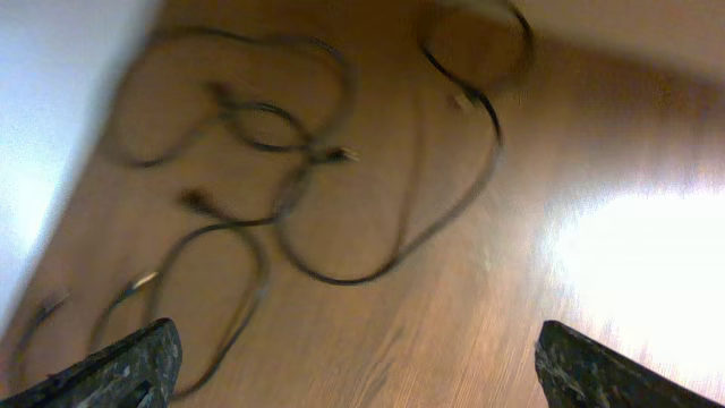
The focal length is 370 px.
The camera sees point (84,142) at a depth of 0.436 metres.
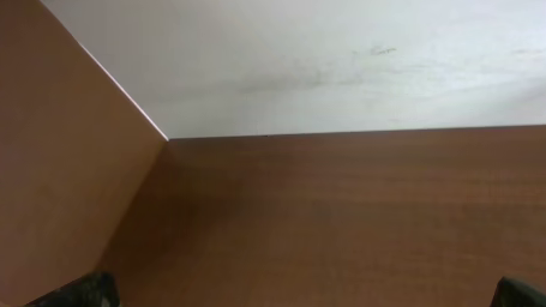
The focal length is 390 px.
The camera sees point (461,234) at a depth of 0.517 metres.
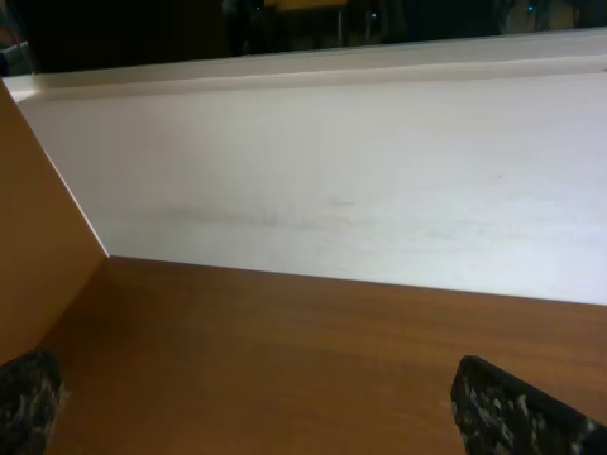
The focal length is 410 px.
The camera sees point (153,159) at a depth of 0.676 metres.
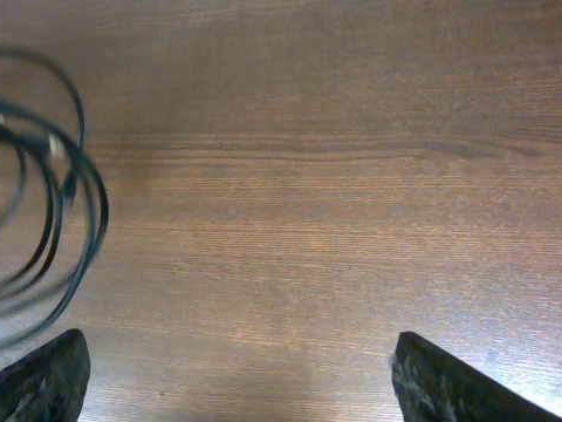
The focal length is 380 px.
The camera sees point (156,55) at a depth of 0.428 metres.
